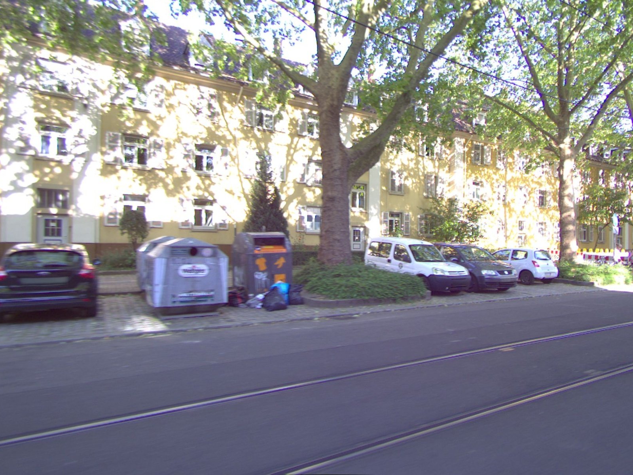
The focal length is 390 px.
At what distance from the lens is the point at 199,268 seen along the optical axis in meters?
8.29

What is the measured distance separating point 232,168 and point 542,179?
29730 mm

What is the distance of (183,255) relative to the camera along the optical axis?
8176 millimetres

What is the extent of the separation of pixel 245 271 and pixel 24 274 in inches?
177

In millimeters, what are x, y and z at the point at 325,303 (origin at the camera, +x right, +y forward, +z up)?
(222, 9631, -1571)

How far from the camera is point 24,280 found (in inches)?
285

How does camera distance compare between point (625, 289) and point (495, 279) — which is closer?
point (495, 279)

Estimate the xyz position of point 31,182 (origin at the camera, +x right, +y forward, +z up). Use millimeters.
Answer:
(-12741, 17897, 2363)

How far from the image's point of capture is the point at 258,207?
20.2 meters

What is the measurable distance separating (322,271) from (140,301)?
4.81 metres

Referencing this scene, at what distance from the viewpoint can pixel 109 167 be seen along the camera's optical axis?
19514mm

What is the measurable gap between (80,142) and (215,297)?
14.7 metres

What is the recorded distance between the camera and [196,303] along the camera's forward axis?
8.27 m

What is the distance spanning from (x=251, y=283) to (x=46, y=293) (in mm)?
4193

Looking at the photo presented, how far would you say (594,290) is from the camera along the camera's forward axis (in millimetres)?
13391

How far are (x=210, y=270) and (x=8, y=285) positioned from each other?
348 cm

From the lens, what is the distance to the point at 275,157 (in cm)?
2369

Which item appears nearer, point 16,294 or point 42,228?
point 16,294

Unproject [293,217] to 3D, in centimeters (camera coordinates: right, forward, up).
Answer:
(-141, 2433, 120)

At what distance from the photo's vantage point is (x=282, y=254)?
1030 cm

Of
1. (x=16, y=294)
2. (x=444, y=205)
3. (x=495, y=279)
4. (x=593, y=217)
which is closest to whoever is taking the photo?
(x=16, y=294)

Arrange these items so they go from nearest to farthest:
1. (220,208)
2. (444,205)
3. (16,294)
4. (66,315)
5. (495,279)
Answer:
(16,294), (66,315), (495,279), (220,208), (444,205)

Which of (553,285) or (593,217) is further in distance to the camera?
(593,217)
